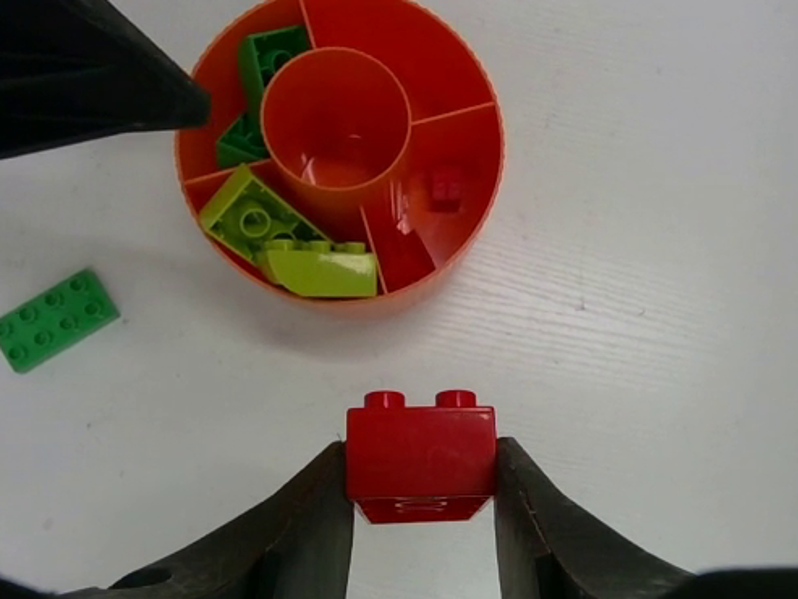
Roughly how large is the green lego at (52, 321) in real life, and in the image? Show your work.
Physical size ≈ 6.4 cm
Edges: (3, 350), (103, 292)
Size in the image = sqrt((103 - 3)^2 + (350 - 292)^2) = 116 px
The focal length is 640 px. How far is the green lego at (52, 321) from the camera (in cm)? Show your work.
Distance from the camera = focal length * physical size / size in the image = 640 * 6.4 / 116 = 35.3 cm
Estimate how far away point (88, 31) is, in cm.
17.6
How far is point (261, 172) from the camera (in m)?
0.277
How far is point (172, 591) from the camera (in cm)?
6.7
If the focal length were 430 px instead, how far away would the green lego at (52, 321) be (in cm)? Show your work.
Distance from the camera = focal length * physical size / size in the image = 430 * 6.4 / 116 = 23.7 cm
